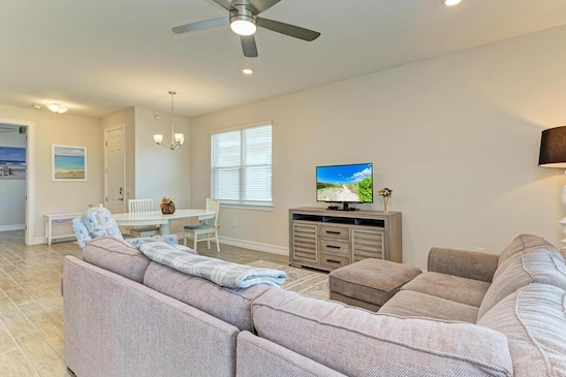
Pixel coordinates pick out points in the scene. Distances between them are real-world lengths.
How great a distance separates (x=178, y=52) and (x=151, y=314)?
119 inches

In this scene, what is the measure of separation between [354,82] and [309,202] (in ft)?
6.27

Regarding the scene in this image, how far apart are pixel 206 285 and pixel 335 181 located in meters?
3.21

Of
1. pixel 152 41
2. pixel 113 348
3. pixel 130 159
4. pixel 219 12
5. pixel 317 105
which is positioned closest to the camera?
pixel 113 348

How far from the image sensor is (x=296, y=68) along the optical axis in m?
3.85

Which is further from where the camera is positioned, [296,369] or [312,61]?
[312,61]

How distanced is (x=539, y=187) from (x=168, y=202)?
4527mm

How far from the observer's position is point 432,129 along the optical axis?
3.51 metres

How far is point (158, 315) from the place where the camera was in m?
1.20

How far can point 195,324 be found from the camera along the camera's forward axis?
3.44ft

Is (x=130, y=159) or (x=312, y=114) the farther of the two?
(x=130, y=159)

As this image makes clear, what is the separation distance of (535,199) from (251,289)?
3.19 m

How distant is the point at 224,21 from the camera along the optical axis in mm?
2179

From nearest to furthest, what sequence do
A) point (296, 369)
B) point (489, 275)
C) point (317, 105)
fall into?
point (296, 369)
point (489, 275)
point (317, 105)

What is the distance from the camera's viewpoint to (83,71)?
4.07 meters

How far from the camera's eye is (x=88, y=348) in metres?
1.72

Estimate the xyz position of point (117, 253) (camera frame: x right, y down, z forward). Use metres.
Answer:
(-0.90, 0.35, 1.71)

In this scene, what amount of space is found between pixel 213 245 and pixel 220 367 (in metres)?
5.04

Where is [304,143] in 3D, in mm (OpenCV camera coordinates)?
(349, -730, 4779)

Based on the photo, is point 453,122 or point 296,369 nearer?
point 296,369

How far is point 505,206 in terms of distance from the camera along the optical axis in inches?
119

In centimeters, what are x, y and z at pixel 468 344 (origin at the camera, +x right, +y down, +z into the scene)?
(40, 33, 63)

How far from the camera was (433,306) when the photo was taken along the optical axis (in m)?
1.72
